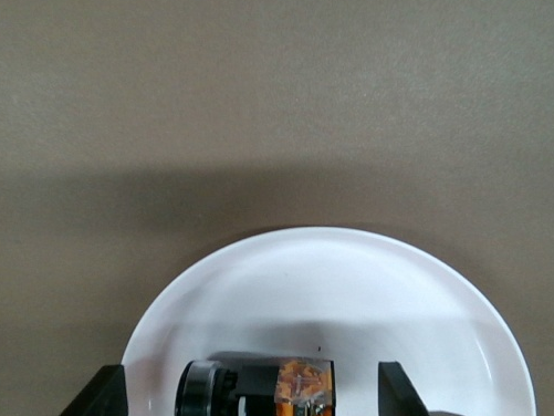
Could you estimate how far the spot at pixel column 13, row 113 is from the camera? 19.8 centimeters
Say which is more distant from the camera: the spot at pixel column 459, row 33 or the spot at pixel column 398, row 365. the spot at pixel column 459, row 33
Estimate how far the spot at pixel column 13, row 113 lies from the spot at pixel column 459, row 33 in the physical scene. 20.1 centimeters
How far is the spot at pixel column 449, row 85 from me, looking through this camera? 18.1 centimeters
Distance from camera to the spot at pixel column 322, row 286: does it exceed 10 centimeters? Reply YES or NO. YES
